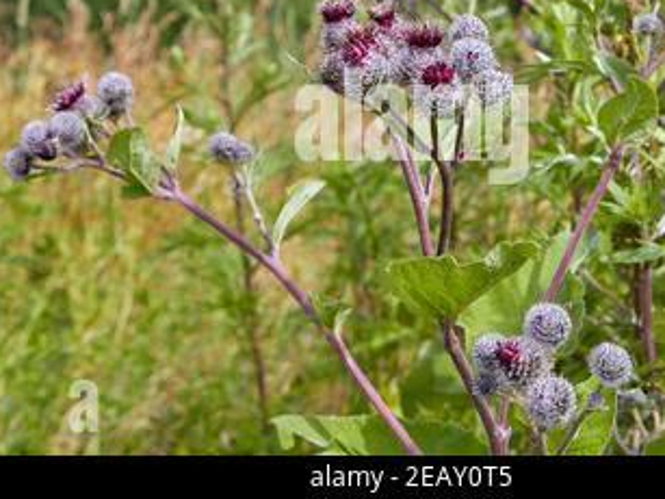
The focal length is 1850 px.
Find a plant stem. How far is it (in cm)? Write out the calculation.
Pixel: (306, 309)
Endpoints: (176, 185), (421, 454)
Size in pixels = √((421 - 176)² + (454 - 185)²) = 364 px
Actual size ≈ 16.4 cm
Distance from the camera = focal length × actual size / size in pixels = 1850 × 16.4 / 364 = 83.4 cm
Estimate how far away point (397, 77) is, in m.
0.77
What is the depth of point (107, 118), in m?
0.87
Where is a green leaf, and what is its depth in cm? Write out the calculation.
Pixel: (371, 434)
Endpoints: (274, 426), (481, 443)
Size in pixels = √((481 - 274)² + (443 - 426)²) = 208 px
Actual size ≈ 10.1 cm
Distance from the camera = focal length × actual size / size in pixels = 1850 × 10.1 / 208 = 89.8 cm
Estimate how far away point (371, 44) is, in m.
0.78
